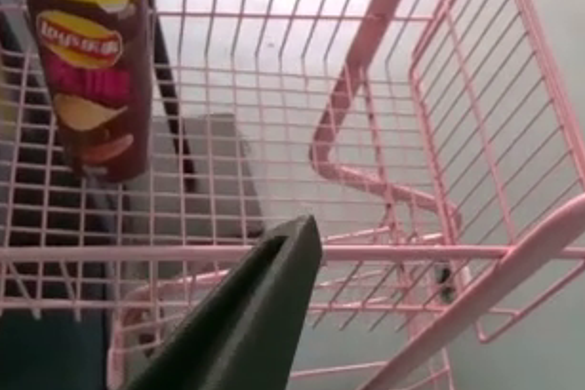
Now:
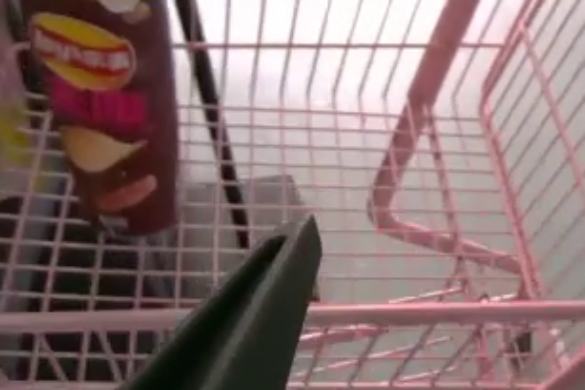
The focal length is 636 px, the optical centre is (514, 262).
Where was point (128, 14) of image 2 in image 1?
[120, 12]
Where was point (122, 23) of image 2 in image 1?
[115, 20]
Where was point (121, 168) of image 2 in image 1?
[105, 128]
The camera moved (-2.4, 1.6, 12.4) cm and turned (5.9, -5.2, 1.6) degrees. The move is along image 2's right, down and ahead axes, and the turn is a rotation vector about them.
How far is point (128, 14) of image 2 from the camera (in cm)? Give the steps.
In image 1: (120, 12)
Lens distortion: small
With the camera's turn undone = (120, 12) rotated by (-5.9, 5.2, -1.6) degrees = (201, 104)
Shift in y = 104 - 14 = 90 px
Pixels from centre = 104 - 262 = -158 px
Depth = (focal length * move down - pixels from centre * move ahead) / shift = (636 * 1.6 - (-158) * 12.4) / 90 = (1017.6 - (-1959.2)) / 90 = 2976.8 / 90 = 33.1 cm
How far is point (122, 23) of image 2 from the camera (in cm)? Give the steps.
In image 1: (115, 20)
Lens distortion: small
With the camera's turn undone = (115, 20) rotated by (-5.9, 5.2, -1.6) degrees = (197, 112)
Shift in y = 112 - 23 = 89 px
Pixels from centre = 112 - 262 = -150 px
Depth = (focal length * move down - pixels from centre * move ahead) / shift = (636 * 1.6 - (-150) * 12.4) / 89 = (1017.6 - (-1860)) / 89 = 2877.6 / 89 = 32.3 cm
